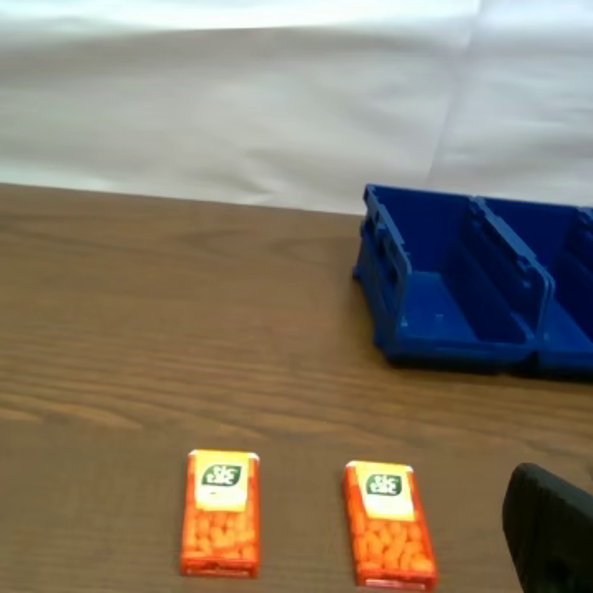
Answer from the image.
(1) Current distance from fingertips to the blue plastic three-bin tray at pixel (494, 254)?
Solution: Distance is 37.6 cm.
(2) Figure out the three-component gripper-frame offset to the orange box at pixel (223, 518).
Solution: I'd say 1.4 cm left, 14.0 cm down and 11.5 cm forward.
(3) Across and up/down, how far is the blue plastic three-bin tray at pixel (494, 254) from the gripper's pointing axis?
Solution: Aligning the claw with the blue plastic three-bin tray at pixel (494, 254) in the tool frame takes 17.9 cm right and 7.9 cm down.
